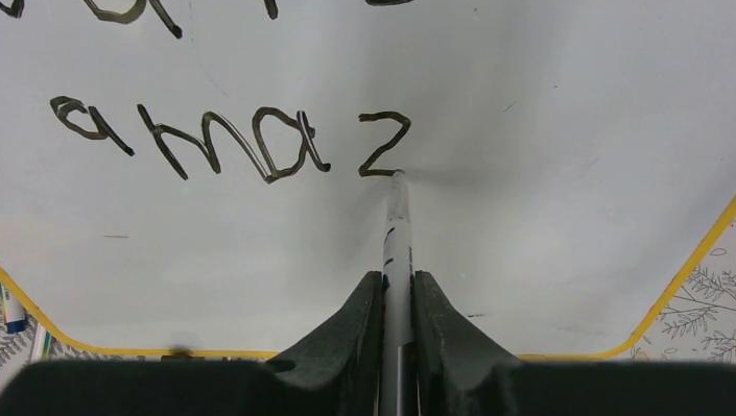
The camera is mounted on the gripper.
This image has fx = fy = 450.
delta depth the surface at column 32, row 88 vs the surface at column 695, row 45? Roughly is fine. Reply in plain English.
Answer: The extra depth of the surface at column 32, row 88 over the surface at column 695, row 45 is 24mm.
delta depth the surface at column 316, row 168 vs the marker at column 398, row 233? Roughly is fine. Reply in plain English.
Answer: The extra depth of the surface at column 316, row 168 over the marker at column 398, row 233 is 35mm.
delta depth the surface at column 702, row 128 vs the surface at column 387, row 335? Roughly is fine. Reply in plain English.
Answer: The extra depth of the surface at column 702, row 128 over the surface at column 387, row 335 is 54mm.
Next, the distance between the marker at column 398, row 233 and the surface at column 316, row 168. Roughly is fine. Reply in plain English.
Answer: From the marker at column 398, row 233 to the surface at column 316, row 168 it is 53mm.
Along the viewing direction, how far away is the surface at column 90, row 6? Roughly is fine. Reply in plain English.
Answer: The distance from the camera to the surface at column 90, row 6 comes out to 148mm.
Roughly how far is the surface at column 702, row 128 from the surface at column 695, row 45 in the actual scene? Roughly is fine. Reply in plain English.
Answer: The distance from the surface at column 702, row 128 to the surface at column 695, row 45 is 37mm.
